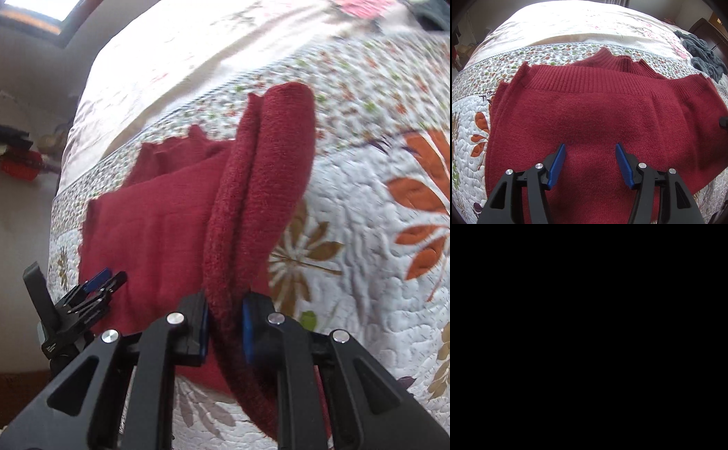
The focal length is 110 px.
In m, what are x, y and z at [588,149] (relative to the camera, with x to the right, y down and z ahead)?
(-0.001, 0.043, 0.120)

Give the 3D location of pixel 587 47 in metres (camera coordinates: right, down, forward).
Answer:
(-0.005, -0.165, 0.241)

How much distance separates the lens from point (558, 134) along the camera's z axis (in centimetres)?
12.4

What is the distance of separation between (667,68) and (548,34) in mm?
407

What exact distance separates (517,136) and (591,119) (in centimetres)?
9.8

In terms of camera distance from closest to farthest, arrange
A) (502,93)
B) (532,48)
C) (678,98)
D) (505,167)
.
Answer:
1. (505,167)
2. (502,93)
3. (678,98)
4. (532,48)

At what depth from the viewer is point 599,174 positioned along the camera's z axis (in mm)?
106

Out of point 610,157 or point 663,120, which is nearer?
point 610,157

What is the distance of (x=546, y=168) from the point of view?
0.233ft

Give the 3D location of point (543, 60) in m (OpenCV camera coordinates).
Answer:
(-0.107, -0.121, 0.213)

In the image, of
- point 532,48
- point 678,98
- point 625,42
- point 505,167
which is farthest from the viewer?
point 625,42

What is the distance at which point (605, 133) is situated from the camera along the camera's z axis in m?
0.129

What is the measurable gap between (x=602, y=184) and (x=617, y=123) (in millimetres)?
79

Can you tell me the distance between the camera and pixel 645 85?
182 millimetres

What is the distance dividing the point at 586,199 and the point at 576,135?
79 millimetres

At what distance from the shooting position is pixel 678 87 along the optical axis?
0.619ft

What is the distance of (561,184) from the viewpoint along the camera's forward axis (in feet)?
0.318

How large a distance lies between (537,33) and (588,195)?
0.469 metres

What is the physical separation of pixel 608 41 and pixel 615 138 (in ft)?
0.964

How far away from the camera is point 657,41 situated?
0.338 meters

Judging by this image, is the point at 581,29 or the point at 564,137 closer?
the point at 564,137

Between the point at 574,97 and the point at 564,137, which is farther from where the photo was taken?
the point at 574,97

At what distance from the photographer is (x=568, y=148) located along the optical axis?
0.118 metres
